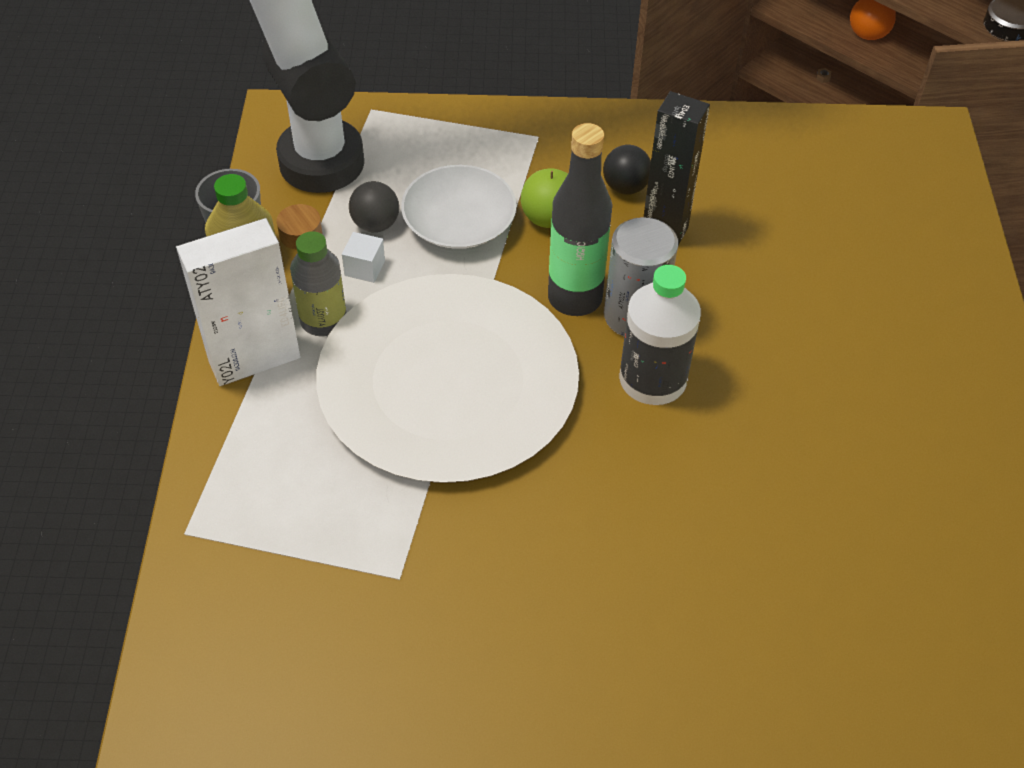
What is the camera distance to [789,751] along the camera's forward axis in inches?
42.71

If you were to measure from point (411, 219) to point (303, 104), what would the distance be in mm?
171

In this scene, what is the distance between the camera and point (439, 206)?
1463 mm

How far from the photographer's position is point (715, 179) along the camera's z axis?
150.4cm

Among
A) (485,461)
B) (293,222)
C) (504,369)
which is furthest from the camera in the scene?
(293,222)

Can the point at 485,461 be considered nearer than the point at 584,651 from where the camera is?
No

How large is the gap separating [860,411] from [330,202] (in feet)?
2.08

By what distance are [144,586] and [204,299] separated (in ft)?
0.89

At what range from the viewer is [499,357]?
4.368 ft

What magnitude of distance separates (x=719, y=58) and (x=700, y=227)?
1.10 meters

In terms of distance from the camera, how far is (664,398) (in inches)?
51.05

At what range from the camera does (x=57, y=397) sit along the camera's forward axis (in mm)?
2409

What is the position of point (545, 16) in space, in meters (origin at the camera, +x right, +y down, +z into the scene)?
(0.082, -0.899, 3.126)

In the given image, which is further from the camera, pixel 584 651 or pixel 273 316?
pixel 273 316

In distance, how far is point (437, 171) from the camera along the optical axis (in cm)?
146.6

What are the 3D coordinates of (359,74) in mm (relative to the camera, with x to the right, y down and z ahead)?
(-356, -723, 2985)

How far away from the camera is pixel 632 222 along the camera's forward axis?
4.233ft
